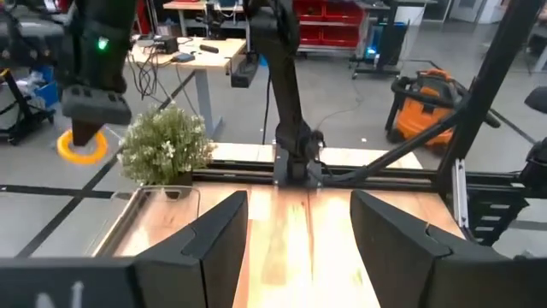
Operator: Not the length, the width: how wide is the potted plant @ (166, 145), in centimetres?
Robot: ~18.8cm.
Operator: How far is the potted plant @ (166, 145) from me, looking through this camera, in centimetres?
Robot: ~54.3cm.
